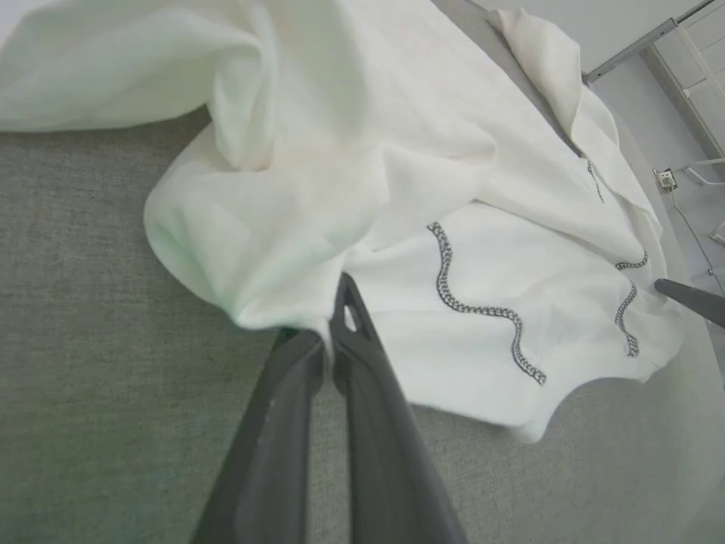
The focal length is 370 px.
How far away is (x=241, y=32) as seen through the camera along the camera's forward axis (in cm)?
9.1

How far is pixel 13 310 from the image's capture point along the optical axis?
82 mm

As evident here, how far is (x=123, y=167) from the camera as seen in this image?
0.106 meters

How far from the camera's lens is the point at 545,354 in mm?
216

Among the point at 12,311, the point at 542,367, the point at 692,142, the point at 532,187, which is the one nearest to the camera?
the point at 12,311

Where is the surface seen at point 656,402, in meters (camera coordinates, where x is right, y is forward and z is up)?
(0.224, 0.306, -0.100)

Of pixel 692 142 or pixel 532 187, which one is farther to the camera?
pixel 692 142

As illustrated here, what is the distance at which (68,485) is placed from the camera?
0.272 ft

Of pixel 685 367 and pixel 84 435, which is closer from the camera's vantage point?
pixel 84 435

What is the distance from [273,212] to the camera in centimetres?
9.6

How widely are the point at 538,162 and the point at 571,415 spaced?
15.0cm

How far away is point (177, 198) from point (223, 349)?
49mm

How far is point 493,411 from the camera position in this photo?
178mm

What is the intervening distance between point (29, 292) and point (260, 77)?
8.6cm

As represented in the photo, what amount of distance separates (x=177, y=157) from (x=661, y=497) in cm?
37.0

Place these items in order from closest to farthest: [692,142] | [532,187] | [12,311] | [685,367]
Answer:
1. [12,311]
2. [532,187]
3. [685,367]
4. [692,142]

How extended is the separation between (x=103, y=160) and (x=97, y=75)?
26 millimetres

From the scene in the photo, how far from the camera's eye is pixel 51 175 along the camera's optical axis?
93 millimetres

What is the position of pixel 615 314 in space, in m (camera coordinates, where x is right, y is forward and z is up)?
(0.169, 0.268, -0.028)

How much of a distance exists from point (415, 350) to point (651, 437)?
23.9 cm

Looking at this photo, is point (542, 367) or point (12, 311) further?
point (542, 367)

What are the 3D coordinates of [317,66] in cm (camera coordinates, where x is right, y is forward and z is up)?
(-1.3, 10.6, 6.1)

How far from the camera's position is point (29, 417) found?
8.1cm
